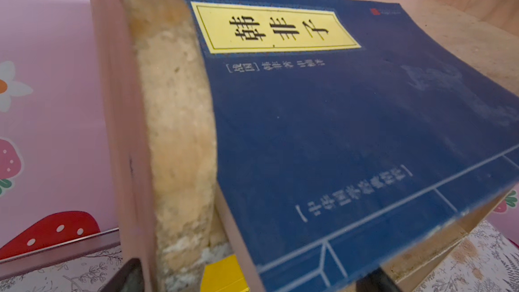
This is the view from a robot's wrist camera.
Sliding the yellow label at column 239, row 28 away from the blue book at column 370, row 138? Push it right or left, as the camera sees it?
left
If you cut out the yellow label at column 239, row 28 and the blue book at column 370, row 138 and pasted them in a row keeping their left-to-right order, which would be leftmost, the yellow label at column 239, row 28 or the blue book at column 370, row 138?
the yellow label
